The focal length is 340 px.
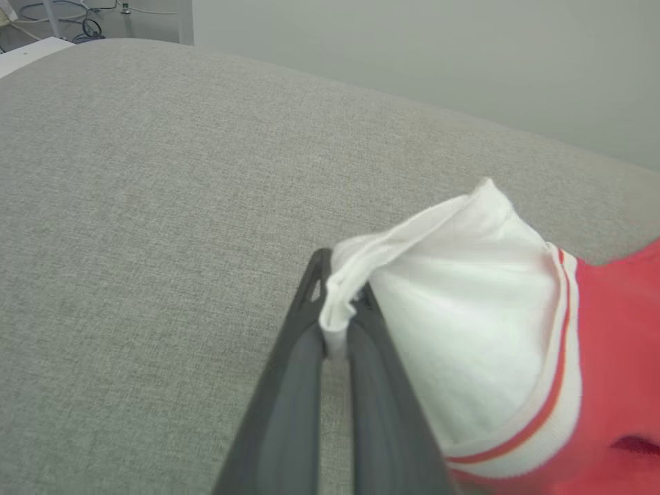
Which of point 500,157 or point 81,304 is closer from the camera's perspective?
point 81,304

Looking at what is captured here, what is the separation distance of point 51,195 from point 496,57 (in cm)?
61.2

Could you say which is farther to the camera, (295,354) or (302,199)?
(302,199)

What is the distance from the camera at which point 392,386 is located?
65 millimetres

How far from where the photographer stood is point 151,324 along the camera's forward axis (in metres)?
0.161

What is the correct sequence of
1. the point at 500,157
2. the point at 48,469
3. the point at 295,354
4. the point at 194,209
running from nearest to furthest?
1. the point at 295,354
2. the point at 48,469
3. the point at 194,209
4. the point at 500,157

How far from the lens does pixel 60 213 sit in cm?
18.7

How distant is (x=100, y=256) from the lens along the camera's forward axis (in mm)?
175

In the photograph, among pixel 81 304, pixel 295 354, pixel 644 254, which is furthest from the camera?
pixel 644 254

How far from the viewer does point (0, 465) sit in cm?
12.0

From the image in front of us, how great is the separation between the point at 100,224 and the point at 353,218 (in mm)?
153

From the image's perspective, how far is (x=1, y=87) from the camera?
26.7cm

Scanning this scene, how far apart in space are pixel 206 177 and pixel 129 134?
0.248 feet

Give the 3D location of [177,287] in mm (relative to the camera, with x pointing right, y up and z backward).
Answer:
(-79, -21, -173)

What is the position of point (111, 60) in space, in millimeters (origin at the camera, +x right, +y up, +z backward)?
(-218, 186, -315)

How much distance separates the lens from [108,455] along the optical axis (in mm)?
130

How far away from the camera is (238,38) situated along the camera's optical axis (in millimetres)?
584

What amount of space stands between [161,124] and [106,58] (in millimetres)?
148

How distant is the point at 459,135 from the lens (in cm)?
33.9

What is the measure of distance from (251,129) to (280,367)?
0.242m

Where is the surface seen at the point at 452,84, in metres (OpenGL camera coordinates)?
(0.212, 0.282, -0.568)

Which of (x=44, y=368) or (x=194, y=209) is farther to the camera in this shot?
(x=194, y=209)

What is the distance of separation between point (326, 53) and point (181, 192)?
0.479 meters
